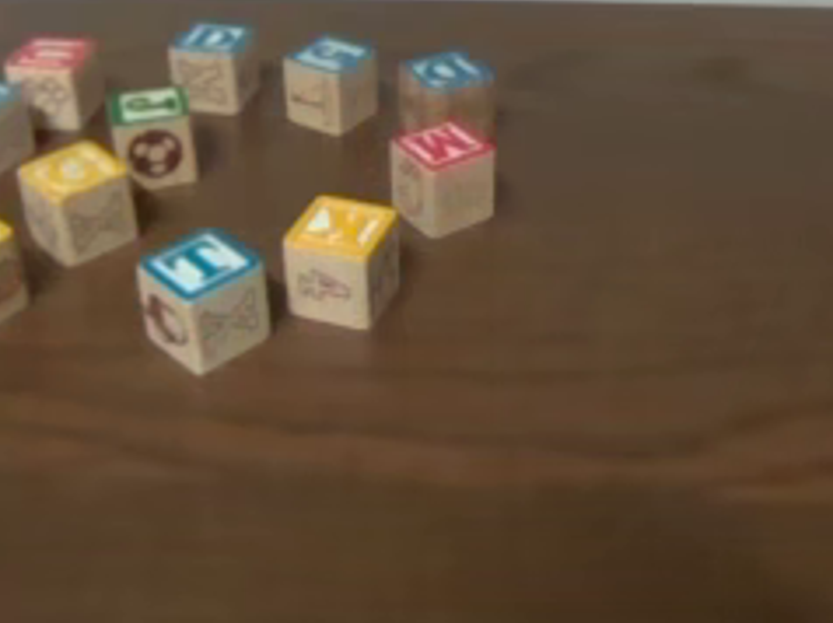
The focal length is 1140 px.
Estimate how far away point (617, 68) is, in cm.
55.0
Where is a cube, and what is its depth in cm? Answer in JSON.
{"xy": [201, 285], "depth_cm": 35.1}
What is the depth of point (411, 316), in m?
0.39
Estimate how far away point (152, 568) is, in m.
0.29
